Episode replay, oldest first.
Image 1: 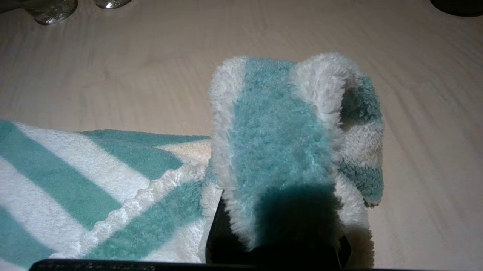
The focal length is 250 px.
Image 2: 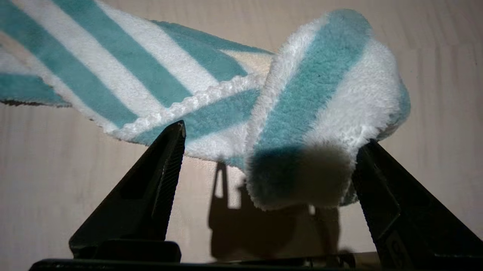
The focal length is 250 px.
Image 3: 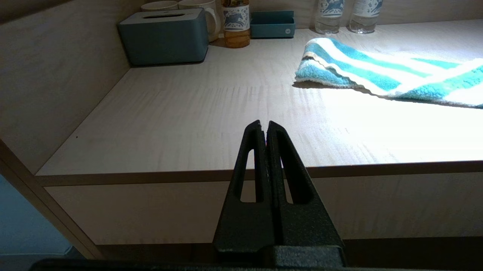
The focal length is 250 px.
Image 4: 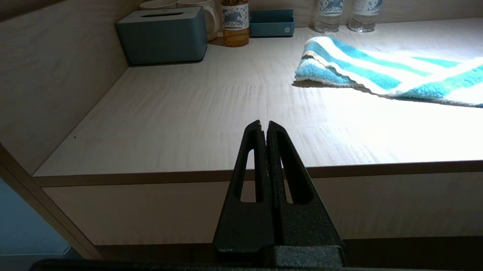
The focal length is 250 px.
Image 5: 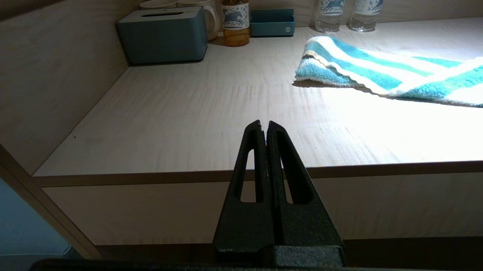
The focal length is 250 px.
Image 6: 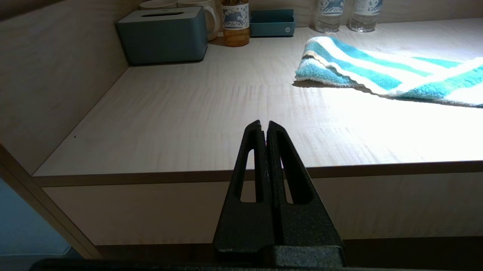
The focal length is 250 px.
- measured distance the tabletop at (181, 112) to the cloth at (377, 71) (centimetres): 33.0
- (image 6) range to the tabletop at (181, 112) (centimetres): 38.0
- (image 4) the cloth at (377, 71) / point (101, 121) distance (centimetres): 45.3
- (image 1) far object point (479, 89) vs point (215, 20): point (215, 20)
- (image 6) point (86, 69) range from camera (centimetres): 39.4
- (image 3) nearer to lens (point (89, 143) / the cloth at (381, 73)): point (89, 143)
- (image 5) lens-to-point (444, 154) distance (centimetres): 28.0
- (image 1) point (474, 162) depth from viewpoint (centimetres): 19.6
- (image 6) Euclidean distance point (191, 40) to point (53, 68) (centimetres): 25.0
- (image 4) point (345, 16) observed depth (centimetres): 65.0
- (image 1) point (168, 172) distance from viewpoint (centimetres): 17.3
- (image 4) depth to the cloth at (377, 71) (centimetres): 40.4
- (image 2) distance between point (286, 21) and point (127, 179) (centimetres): 24.1
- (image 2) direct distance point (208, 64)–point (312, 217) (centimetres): 17.9
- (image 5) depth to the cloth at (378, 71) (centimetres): 40.3
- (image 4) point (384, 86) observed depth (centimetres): 38.3
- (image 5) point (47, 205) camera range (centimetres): 32.1
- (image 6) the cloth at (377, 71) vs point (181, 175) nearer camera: point (181, 175)
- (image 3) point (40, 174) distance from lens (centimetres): 29.1
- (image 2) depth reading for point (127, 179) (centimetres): 8.6
